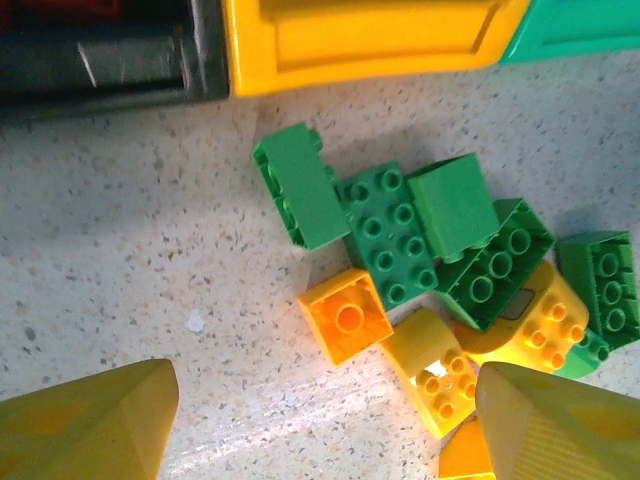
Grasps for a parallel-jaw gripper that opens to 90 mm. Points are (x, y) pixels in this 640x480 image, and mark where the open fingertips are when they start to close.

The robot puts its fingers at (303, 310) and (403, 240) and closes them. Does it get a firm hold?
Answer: No

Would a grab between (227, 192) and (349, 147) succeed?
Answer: Yes

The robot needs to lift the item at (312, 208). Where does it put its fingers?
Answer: [[211, 135], [368, 234]]

